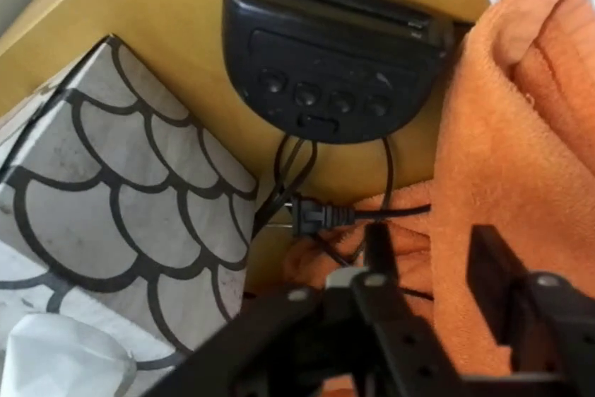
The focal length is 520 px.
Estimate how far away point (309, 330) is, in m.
0.11
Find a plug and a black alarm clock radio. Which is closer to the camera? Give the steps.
Plug: pixel (321, 216), depth ≈ 29.8 cm
Black alarm clock radio: pixel (336, 53), depth ≈ 20.8 cm
Depths: 20.8 < 29.8
Closer to the camera: black alarm clock radio
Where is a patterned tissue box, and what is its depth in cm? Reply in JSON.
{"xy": [138, 194], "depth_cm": 21.4}
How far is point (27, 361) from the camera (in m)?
0.17
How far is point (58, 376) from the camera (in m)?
0.17
